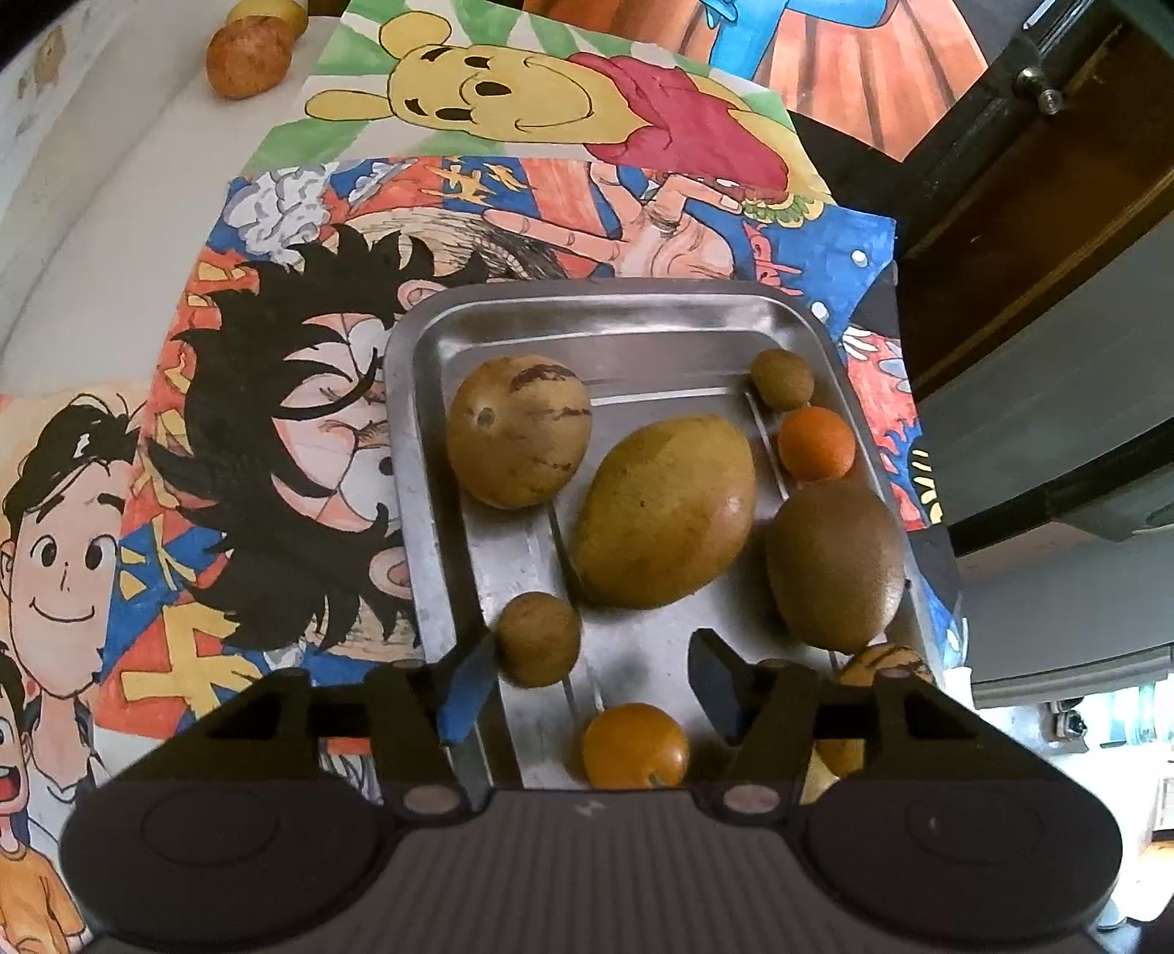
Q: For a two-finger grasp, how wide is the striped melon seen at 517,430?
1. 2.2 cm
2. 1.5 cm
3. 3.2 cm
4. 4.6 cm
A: 4
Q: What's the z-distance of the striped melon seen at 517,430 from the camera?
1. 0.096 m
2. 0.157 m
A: 2
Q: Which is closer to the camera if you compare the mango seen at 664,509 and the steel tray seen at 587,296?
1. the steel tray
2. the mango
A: 2
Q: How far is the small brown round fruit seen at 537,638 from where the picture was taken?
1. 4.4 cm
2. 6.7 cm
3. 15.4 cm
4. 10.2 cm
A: 3
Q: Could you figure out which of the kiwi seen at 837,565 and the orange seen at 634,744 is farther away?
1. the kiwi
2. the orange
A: 1
